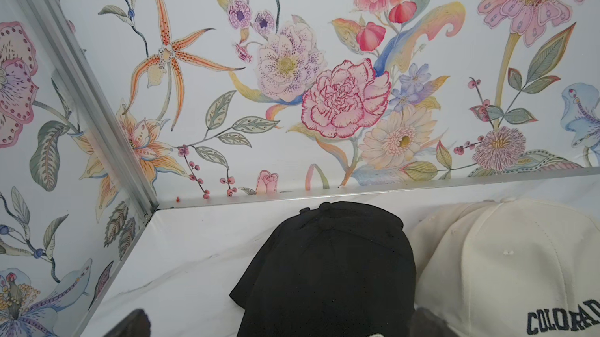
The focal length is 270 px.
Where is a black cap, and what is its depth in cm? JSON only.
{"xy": [323, 291], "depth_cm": 23.9}
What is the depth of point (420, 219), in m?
0.437
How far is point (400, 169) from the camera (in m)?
0.533
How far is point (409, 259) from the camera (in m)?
0.260
